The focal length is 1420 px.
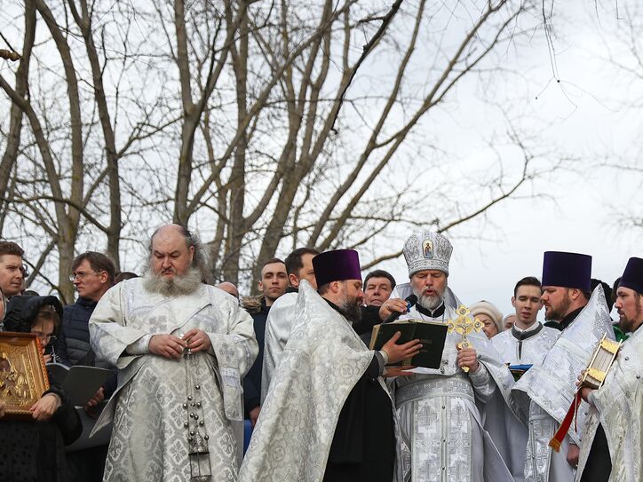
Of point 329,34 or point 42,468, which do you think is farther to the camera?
point 329,34

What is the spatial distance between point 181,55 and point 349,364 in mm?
8796

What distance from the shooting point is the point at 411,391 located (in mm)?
8953

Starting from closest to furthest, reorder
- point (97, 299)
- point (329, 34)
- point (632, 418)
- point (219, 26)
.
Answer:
1. point (632, 418)
2. point (97, 299)
3. point (219, 26)
4. point (329, 34)

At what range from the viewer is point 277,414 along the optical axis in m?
8.45

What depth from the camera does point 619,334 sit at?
8869mm

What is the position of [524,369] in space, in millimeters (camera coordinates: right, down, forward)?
(1337, 849, 9310)

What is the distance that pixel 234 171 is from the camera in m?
18.0

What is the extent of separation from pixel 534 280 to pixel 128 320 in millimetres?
2821

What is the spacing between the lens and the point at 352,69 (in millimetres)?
10497

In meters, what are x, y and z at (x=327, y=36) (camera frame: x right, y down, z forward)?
(0.08, -2.60, 18.36)

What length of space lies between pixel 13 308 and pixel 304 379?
1.76 metres

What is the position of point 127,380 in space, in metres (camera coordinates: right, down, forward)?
(-1.18, 0.85, 8.78)

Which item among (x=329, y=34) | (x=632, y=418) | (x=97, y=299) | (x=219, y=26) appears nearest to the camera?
(x=632, y=418)

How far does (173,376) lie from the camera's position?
8747 millimetres

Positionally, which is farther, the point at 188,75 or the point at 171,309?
the point at 188,75

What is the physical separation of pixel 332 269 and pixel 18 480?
2431 millimetres

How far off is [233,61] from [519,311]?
946cm

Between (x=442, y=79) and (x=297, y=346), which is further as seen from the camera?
(x=442, y=79)

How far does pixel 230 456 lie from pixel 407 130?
11619 mm

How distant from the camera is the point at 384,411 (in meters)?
8.59

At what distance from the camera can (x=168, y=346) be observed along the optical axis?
8.67 m

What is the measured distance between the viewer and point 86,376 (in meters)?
8.18
